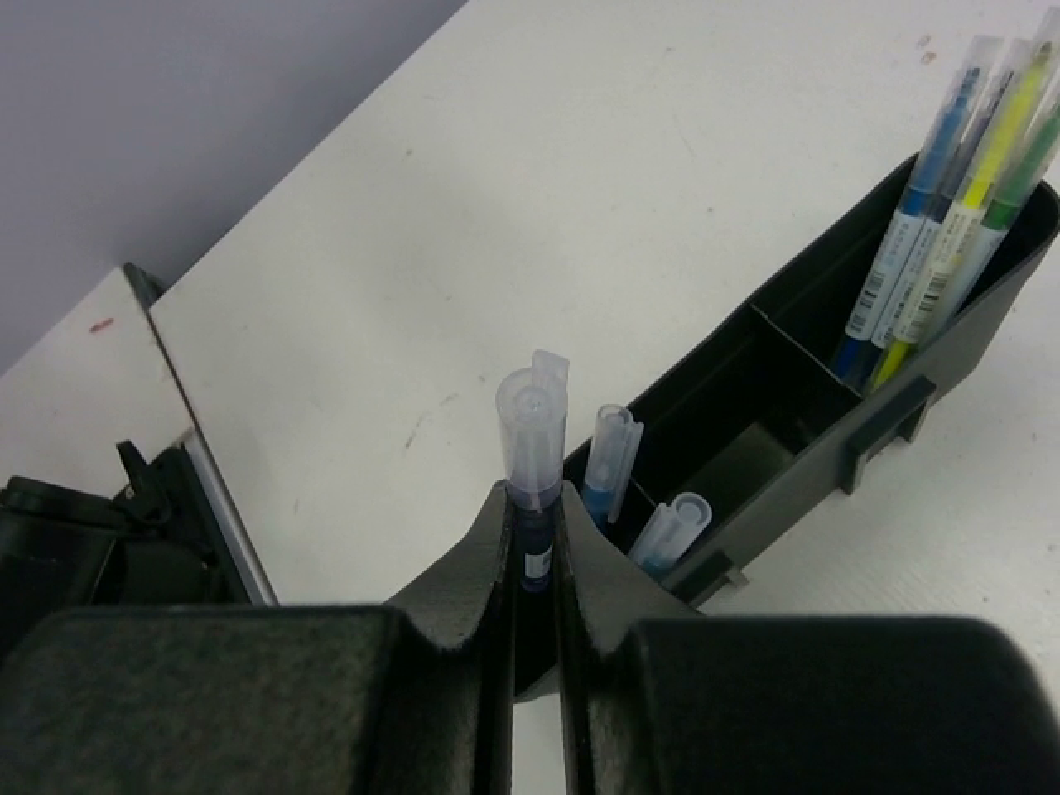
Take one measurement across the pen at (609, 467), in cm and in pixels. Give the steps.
True size ≈ 1.4 cm
Edges: (588, 463), (630, 472)
Size in the image = √((630 − 588)² + (472 − 463)²) = 43 px
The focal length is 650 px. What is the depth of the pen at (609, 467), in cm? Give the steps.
Depth = focal length × true size ÷ size in the image = 650 × 1.4 ÷ 43 = 21.2 cm
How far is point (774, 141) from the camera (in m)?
0.350
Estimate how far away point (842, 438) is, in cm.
20.5
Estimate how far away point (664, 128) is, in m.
0.381
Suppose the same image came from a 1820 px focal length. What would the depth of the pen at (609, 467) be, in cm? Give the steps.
Depth = focal length × true size ÷ size in the image = 1820 × 1.4 ÷ 43 = 59.3 cm
